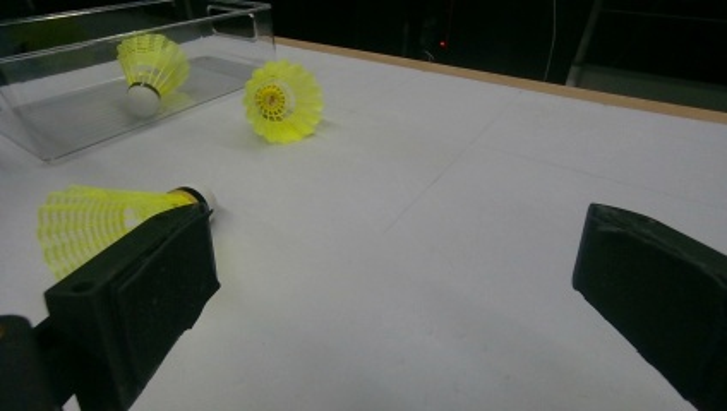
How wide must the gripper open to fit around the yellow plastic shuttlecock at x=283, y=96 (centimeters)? around 6.2 centimeters
